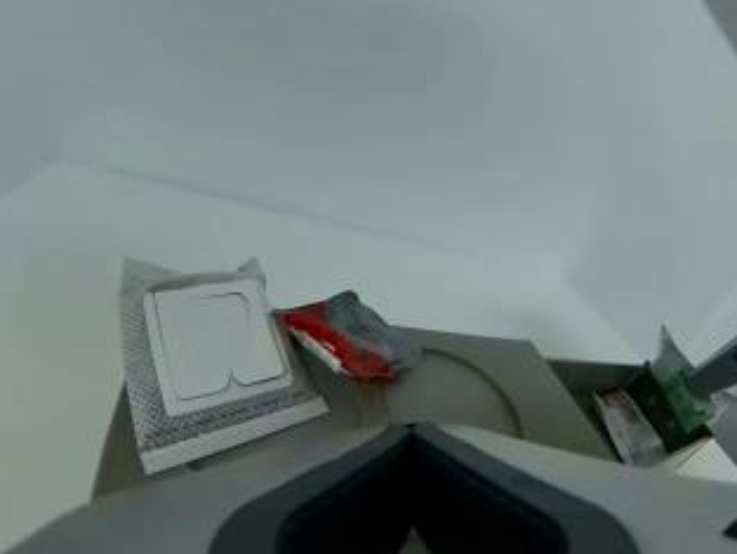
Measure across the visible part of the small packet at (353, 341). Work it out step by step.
True size ~ 5.3 cm
Endpoints: (310, 304), (394, 376)
Size in pixels = sqrt((394 - 310)**2 + (376 - 304)**2) = 111 px
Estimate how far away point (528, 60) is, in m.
0.411
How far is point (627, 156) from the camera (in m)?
0.544
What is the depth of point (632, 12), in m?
0.406
